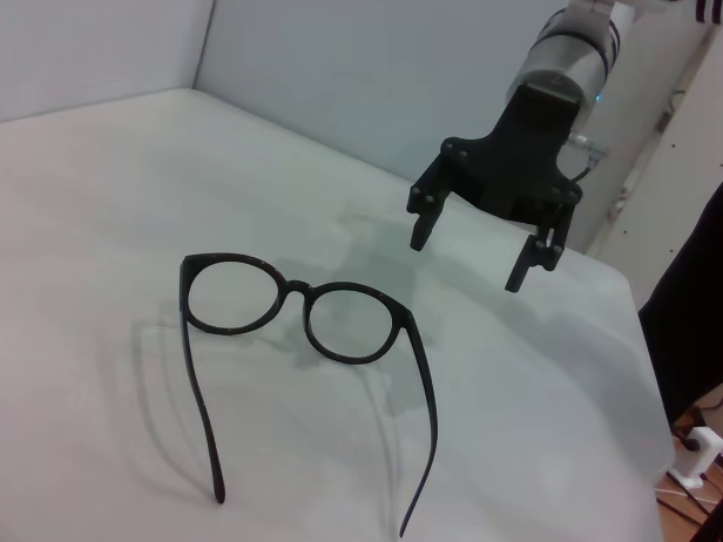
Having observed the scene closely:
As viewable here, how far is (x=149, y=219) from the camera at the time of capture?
21.59 inches

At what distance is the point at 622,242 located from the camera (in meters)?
1.926

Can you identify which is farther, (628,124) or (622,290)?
(628,124)

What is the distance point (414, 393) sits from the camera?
0.460m

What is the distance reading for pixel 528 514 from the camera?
0.393m

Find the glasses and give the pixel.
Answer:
[296, 286]

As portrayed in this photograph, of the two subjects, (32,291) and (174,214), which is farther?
(174,214)

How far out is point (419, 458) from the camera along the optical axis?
0.403m

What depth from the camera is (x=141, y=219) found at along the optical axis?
544mm

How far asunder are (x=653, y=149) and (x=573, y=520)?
1.659 m

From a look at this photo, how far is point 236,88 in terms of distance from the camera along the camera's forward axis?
0.907m

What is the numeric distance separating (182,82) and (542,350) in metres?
0.564

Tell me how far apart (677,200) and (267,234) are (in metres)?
1.535

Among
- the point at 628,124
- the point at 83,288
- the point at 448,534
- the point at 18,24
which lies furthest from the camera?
the point at 628,124

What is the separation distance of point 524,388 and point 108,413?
294 mm

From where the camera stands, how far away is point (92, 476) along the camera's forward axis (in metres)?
0.311

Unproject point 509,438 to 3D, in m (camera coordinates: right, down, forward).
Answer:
(0.093, 0.106, 0.454)

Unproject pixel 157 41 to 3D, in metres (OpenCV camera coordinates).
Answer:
(-0.224, -0.253, 0.791)
